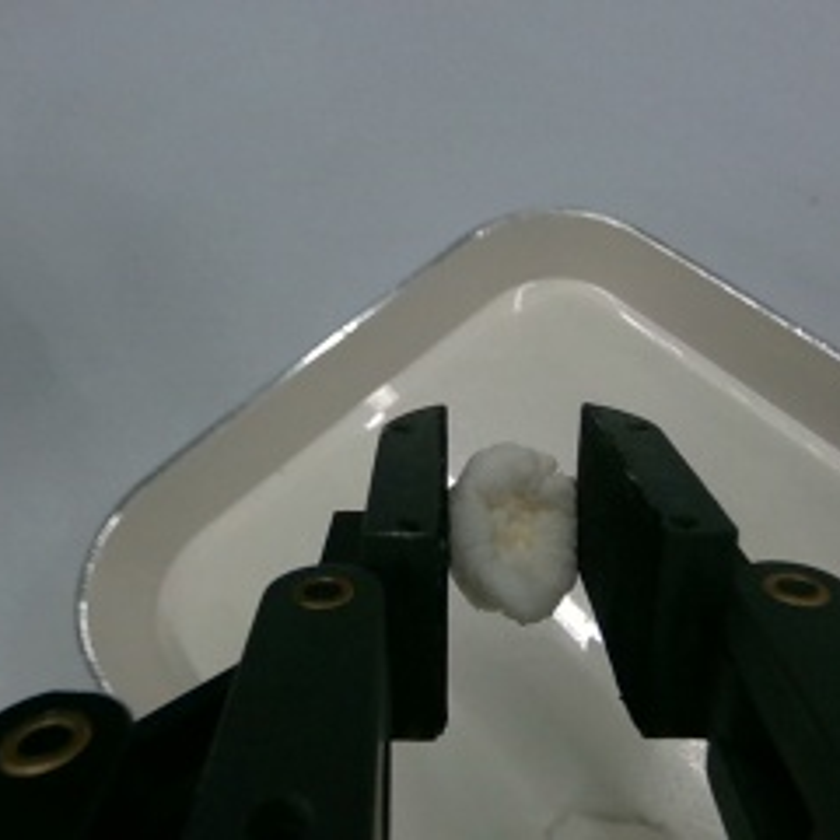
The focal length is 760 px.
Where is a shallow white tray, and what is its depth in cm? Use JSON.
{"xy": [558, 316], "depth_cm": 19.0}
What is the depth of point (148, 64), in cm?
29.4
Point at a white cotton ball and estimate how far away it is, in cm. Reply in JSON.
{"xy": [509, 495], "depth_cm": 8.8}
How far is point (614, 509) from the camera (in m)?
0.084
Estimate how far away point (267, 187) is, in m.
0.241
